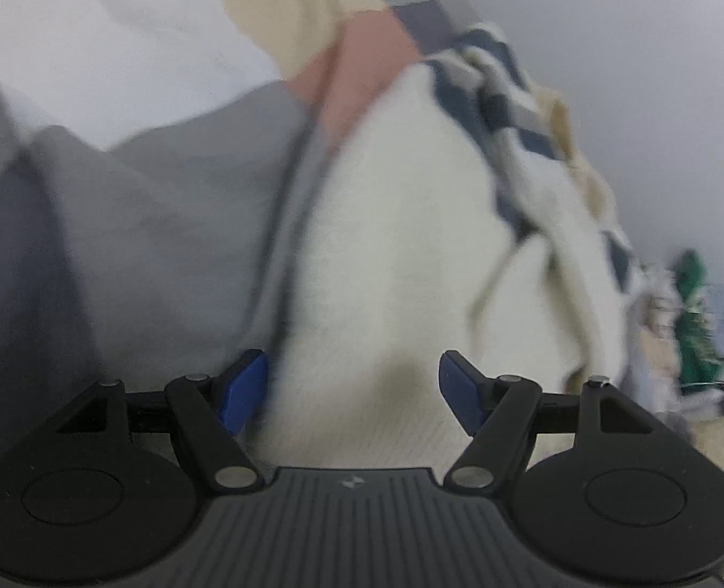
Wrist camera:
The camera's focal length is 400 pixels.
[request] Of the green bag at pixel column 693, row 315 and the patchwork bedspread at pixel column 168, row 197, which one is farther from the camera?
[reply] the green bag
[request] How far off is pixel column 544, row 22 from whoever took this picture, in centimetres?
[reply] about 81.7cm
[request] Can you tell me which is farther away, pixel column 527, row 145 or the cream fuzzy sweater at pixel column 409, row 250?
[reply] pixel column 527, row 145
